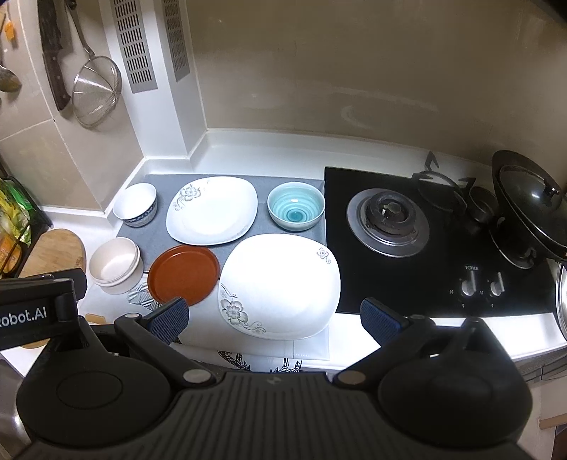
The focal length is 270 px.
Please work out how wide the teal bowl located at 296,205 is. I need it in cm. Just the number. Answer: 12.1
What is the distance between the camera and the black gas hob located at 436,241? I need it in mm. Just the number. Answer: 530
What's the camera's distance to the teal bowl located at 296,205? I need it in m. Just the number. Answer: 0.582
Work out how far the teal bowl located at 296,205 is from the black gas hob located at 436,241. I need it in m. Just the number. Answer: 0.337
